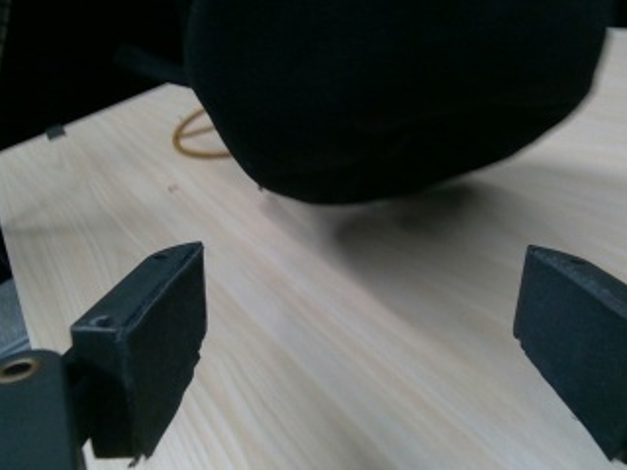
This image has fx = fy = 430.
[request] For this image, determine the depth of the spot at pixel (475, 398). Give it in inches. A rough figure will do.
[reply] 7 in, roughly.
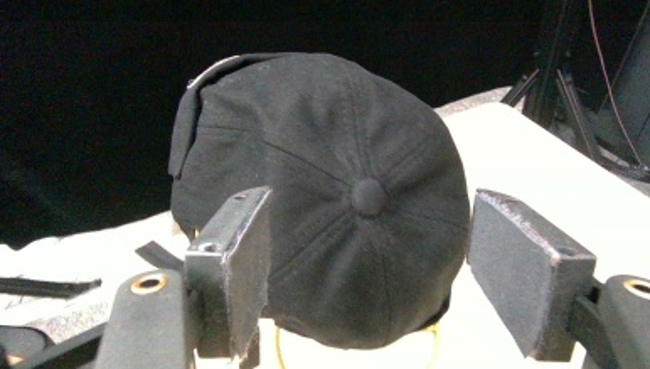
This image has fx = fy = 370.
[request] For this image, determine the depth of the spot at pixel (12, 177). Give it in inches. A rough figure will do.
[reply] 42 in, roughly.
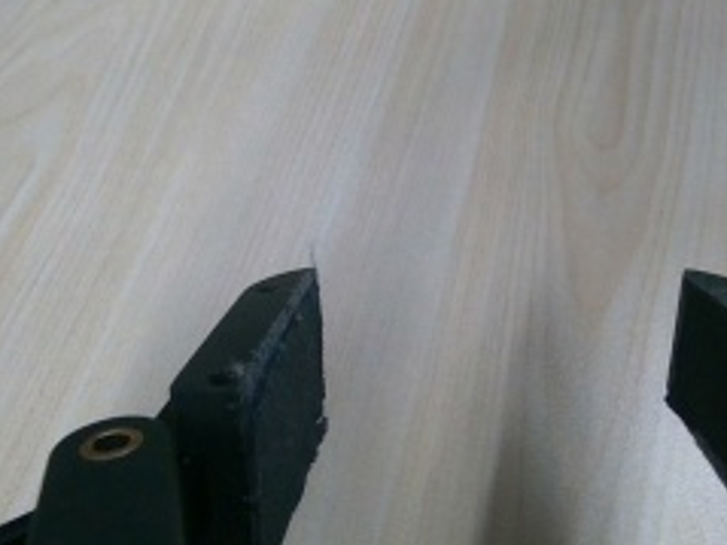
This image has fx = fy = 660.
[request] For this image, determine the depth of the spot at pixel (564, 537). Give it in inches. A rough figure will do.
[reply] 5 in, roughly.
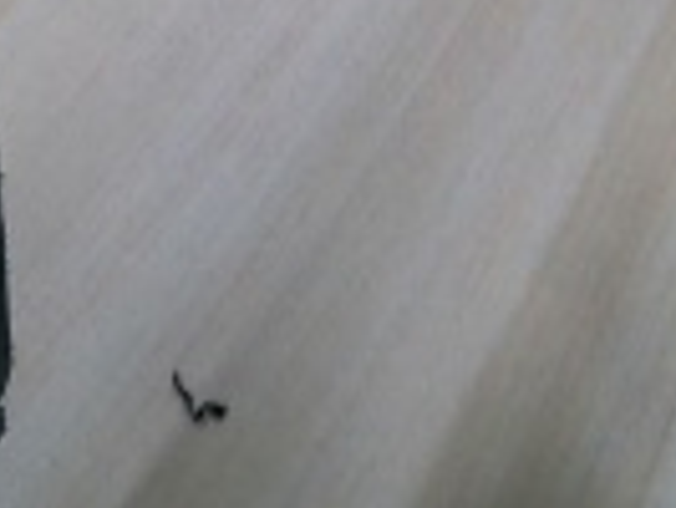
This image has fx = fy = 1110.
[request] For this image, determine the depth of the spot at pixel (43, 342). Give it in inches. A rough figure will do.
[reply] 5 in, roughly.
